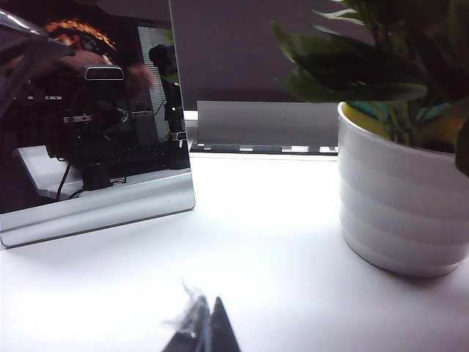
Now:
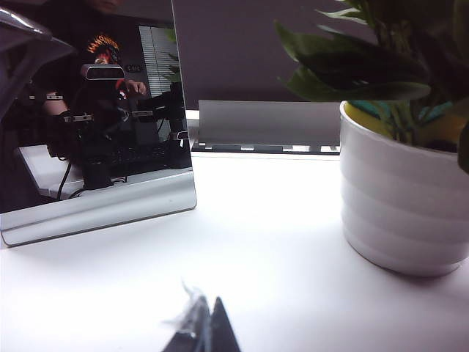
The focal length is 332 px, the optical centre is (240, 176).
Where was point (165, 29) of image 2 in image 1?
[164, 30]
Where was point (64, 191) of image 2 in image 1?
[63, 191]
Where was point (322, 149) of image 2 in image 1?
[320, 149]
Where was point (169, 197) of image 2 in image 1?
[168, 198]
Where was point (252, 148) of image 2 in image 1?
[251, 149]
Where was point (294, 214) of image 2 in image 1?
[294, 215]
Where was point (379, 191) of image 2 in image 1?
[377, 191]
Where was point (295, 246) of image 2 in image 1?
[294, 246]
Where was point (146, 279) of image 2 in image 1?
[145, 280]
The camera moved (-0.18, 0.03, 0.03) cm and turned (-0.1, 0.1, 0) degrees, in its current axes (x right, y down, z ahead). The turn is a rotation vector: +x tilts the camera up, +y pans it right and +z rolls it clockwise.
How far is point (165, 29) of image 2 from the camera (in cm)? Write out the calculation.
In image 1: (164, 30)
Lens distortion: small
With the camera's turn undone = (164, 30) rotated by (0.1, -0.1, 0) degrees = (163, 29)
Disparity in x = 163 - 165 = -2 px, too small to triangulate
Depth by eye ≈ 32.3 cm
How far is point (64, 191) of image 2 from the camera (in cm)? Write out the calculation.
In image 1: (63, 191)
Lens distortion: small
With the camera's turn undone = (63, 191) rotated by (0.1, -0.1, 0) degrees = (62, 190)
Disparity in x = 62 - 64 = -2 px, too small to triangulate
Depth by eye ≈ 33.7 cm
